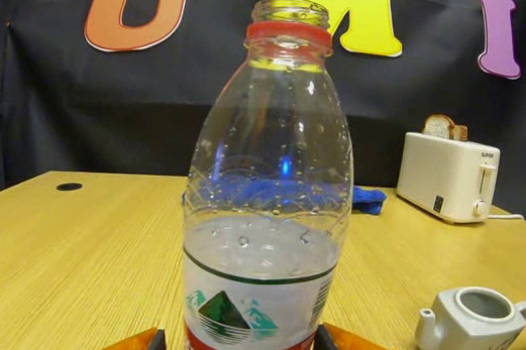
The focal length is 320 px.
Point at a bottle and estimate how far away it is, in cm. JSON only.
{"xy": [271, 172], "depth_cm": 9.4}
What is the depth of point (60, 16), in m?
0.594
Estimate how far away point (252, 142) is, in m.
0.094
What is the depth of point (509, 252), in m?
0.363
